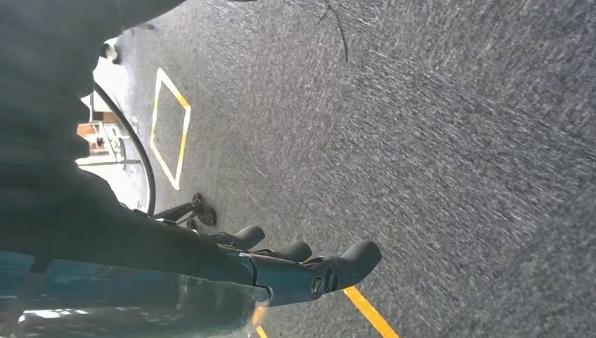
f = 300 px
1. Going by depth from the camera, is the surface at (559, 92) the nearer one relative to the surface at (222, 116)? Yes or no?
Yes
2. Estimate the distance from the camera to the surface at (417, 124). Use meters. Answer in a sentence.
The depth is 0.651 m.
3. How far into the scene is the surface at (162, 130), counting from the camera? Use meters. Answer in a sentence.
It's roughly 2.120 m from the lens.
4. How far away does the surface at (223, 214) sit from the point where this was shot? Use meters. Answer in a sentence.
It's 1.465 m away.
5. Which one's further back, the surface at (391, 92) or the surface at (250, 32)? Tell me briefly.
Looks like the surface at (250, 32).
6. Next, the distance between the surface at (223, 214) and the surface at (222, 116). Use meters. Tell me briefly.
Approximately 0.465 m.
